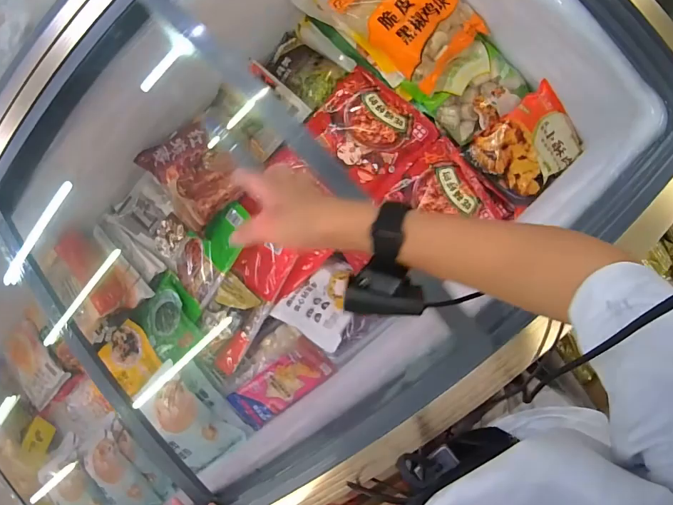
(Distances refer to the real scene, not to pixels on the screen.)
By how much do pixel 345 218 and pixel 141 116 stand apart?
0.59 metres

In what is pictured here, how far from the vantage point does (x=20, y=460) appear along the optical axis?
885 mm

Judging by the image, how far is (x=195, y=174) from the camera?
2.648ft

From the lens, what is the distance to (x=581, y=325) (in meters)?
0.28

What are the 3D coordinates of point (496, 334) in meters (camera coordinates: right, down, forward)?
(0.191, 0.094, 0.489)

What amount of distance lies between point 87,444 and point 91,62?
846 millimetres

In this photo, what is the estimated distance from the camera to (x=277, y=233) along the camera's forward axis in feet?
1.23

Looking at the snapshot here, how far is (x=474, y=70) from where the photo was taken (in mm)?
782

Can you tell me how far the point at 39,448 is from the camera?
38.22 inches

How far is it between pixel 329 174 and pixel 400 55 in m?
0.39

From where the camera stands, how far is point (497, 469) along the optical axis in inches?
14.26

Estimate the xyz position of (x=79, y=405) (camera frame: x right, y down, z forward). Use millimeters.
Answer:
(-701, 419, 1002)

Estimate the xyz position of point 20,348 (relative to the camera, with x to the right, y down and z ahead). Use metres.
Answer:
(-0.834, 0.248, 0.923)

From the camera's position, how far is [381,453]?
511 millimetres

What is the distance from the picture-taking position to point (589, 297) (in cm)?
27.5

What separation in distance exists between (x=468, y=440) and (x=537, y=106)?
62.0cm
